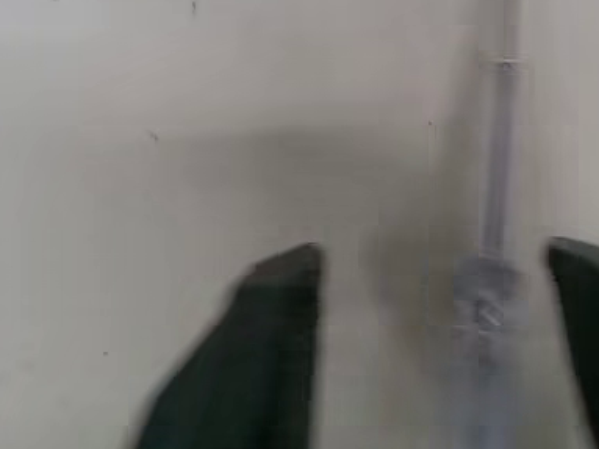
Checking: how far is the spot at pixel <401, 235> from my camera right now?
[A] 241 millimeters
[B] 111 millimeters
[B]
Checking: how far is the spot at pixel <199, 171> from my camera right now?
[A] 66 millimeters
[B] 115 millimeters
[B]
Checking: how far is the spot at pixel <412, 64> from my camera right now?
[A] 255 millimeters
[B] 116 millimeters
[B]
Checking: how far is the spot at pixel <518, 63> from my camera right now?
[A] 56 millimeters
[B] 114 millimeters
[B]
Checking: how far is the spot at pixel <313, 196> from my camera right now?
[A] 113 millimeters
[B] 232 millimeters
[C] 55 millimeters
[A]
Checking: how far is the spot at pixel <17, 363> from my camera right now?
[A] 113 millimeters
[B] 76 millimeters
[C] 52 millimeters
[A]
